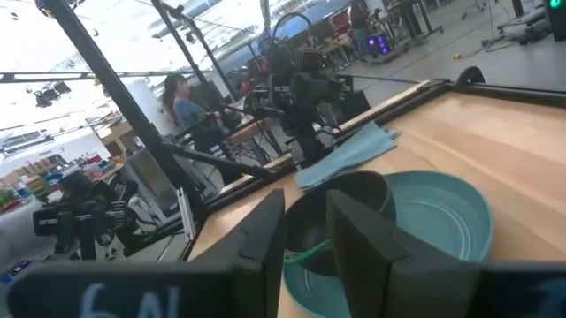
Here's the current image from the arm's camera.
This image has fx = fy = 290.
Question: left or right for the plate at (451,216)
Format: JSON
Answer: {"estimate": "right"}

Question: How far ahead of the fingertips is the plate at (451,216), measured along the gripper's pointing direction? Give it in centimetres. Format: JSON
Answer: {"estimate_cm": 19.1}

